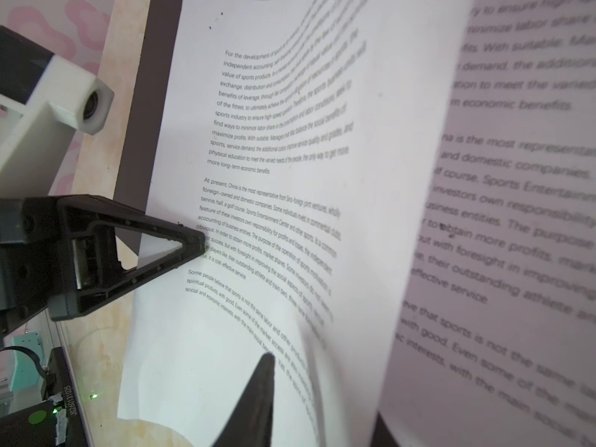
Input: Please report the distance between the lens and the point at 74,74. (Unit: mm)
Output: Approximately 144 mm.
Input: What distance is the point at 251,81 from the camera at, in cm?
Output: Approximately 16.3 cm.
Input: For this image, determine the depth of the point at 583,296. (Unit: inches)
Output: Approximately 2.8 in.
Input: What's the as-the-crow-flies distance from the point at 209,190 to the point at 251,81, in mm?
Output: Approximately 74 mm.
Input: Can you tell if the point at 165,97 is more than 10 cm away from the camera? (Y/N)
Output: Y.
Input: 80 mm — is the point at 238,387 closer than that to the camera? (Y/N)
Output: N.
